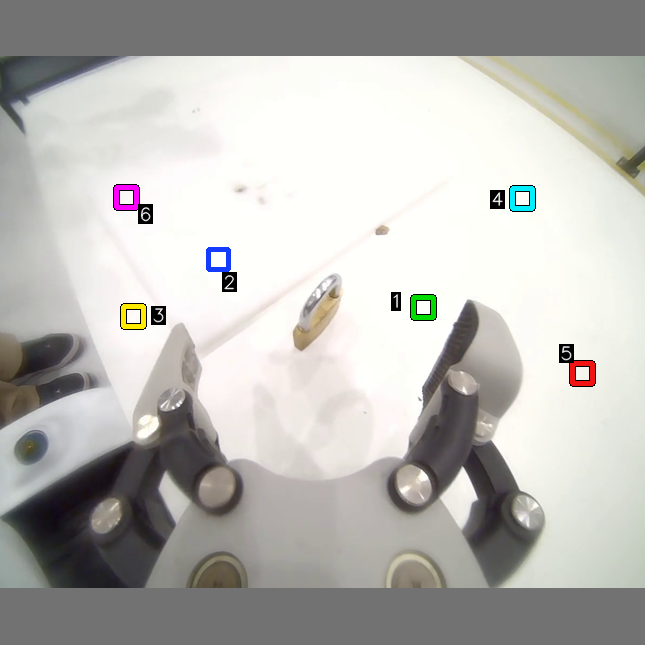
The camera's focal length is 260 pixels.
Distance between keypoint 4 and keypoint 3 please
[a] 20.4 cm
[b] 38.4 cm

b

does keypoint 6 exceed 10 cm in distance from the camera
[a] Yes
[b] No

a

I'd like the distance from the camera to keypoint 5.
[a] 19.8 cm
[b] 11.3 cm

a

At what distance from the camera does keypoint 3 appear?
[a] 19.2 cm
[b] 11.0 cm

a

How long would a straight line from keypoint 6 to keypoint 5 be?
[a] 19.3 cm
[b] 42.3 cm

b

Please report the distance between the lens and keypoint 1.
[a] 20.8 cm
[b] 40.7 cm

a

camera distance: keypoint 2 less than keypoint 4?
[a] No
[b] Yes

b

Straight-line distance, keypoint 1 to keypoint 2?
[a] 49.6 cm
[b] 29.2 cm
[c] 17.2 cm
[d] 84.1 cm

c

